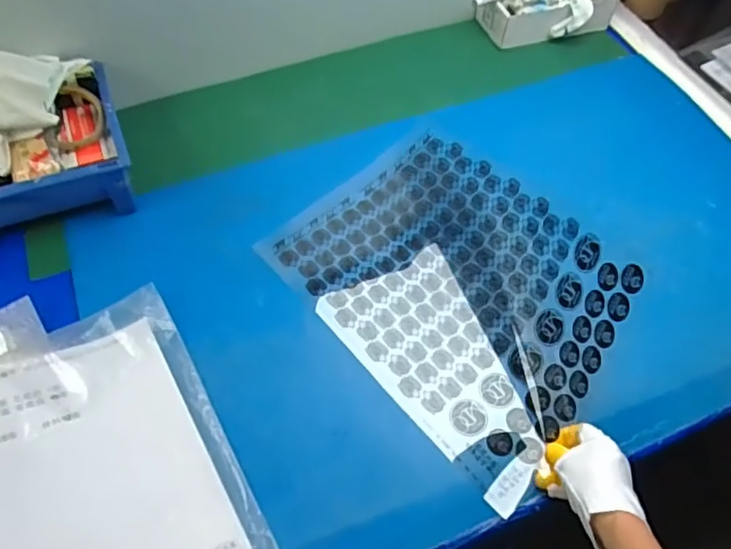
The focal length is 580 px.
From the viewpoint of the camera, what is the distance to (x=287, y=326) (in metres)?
0.676

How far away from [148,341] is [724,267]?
0.714 meters

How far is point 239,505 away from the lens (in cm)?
57.1

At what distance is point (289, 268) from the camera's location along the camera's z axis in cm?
72.0

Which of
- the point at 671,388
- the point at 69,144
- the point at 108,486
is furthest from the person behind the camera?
the point at 69,144

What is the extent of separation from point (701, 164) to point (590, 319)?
1.363 ft

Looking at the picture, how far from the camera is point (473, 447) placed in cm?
60.4

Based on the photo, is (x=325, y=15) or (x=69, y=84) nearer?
(x=69, y=84)

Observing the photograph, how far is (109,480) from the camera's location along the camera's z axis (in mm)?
570

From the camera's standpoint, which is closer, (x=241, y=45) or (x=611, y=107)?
(x=611, y=107)

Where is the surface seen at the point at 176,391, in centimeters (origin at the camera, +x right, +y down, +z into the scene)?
(-20.3, 12.7, 63.0)

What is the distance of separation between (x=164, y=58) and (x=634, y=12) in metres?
0.807

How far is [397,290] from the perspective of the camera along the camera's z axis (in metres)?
0.709

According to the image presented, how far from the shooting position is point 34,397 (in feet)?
1.970

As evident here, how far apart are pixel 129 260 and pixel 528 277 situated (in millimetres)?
483

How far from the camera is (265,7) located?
110.3 centimetres

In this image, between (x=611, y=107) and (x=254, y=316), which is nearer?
(x=254, y=316)

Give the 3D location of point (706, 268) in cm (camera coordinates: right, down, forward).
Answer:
(43.5, -0.7, 74.6)

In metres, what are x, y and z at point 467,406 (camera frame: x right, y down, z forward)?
(0.110, 0.142, 0.629)

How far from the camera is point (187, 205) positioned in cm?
78.2

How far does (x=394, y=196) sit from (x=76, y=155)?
41.6cm

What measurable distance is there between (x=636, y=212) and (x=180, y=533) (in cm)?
67.9

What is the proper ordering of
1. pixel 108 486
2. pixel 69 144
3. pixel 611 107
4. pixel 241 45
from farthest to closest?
pixel 241 45 → pixel 611 107 → pixel 69 144 → pixel 108 486
